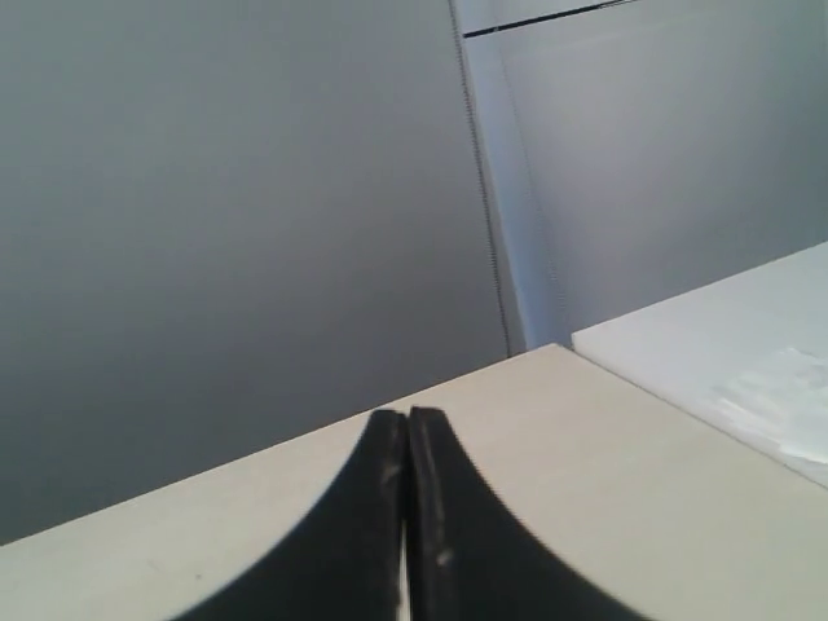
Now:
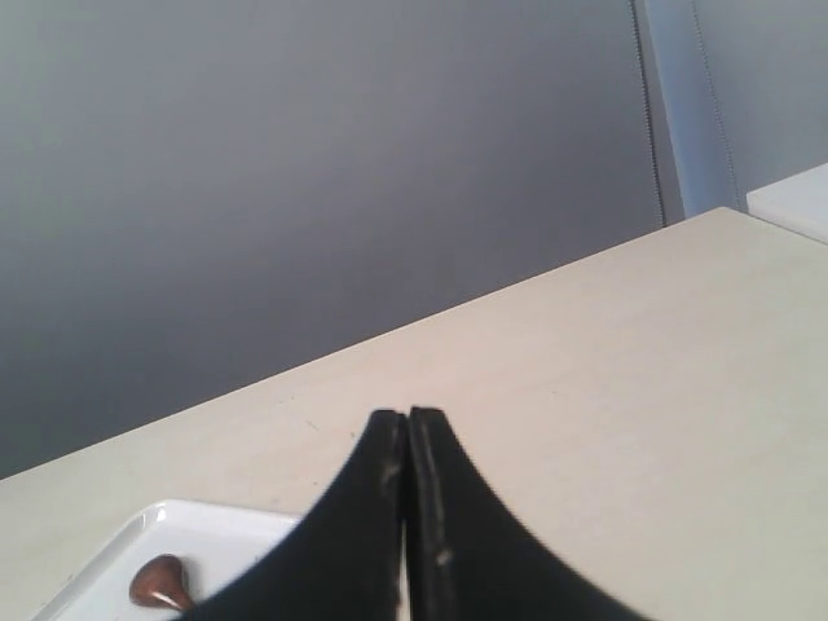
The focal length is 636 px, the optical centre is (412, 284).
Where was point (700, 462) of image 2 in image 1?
hidden
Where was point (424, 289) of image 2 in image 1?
[283, 408]
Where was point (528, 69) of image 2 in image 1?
[389, 206]
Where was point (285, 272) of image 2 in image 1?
[133, 391]
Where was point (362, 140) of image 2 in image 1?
[228, 261]
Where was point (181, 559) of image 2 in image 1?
out of view
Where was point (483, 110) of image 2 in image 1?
[347, 240]
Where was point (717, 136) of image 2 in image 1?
[550, 275]
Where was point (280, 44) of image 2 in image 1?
[149, 166]
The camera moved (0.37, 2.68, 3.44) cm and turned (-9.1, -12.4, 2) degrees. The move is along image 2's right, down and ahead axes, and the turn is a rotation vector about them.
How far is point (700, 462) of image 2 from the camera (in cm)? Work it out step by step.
In image 1: hidden, so can't triangulate
Estimated depth ≈ 38.7 cm
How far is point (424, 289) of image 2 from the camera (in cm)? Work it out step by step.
In image 1: (283, 408)
Lens distortion: small
Without the rotation = (283, 408) rotated by (9.1, 12.4, -2) degrees = (426, 306)
Shift in y = 306 - 289 = 17 px
Pixels from centre = 306 - 284 = 22 px
Depth = (focal length × move down - pixels from centre × move ahead) / shift = (636 × 2.68 - 22 × 3.44) / 17 = (1704.48 - 75.68) / 17 = 1628.8 / 17 = 95.8 cm
